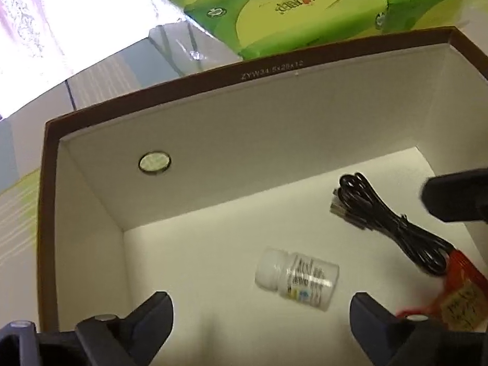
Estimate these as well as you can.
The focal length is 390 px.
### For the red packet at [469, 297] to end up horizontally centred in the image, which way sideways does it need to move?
left

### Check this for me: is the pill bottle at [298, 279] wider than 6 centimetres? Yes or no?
No

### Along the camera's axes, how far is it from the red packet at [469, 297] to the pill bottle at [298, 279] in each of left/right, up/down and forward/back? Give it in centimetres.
left by 10.1, up by 1.2, forward by 2.0

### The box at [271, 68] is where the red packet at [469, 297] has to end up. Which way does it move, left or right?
left

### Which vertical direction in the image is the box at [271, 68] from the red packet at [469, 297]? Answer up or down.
up

